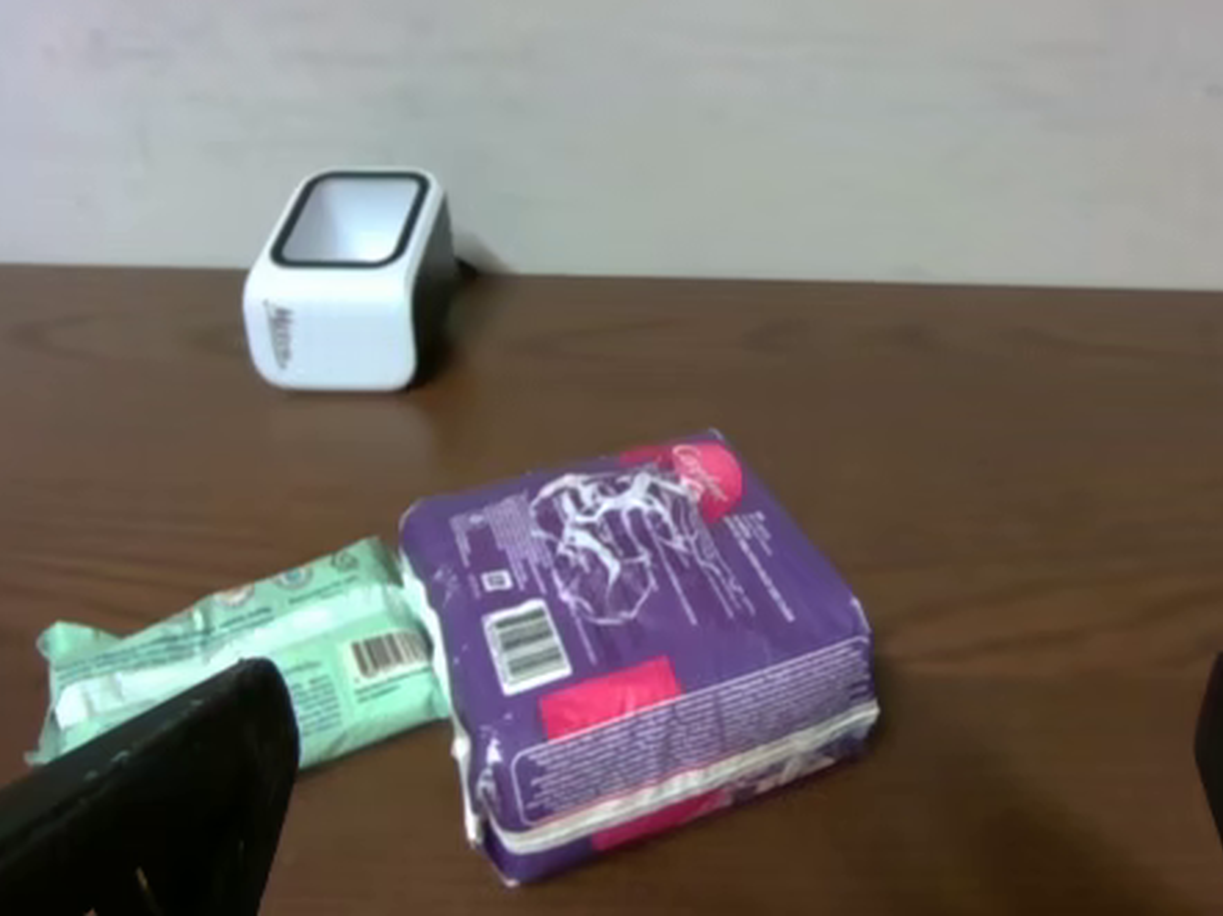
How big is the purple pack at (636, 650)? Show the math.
Real size ≈ 11.3 cm
Edge pixels: (452, 696), (852, 598)
Apparent size = √((852 - 452)² + (696 - 598)²) = 412 px
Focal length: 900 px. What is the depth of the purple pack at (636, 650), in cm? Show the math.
Depth = focal length × real size / apparent size = 900 × 11.3 / 412 = 24.7 cm
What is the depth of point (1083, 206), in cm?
56.8
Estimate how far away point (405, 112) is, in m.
0.549
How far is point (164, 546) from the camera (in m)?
0.368
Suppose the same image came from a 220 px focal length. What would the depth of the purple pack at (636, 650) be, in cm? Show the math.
Depth = focal length × real size / apparent size = 220 × 11.3 / 412 = 6.0 cm
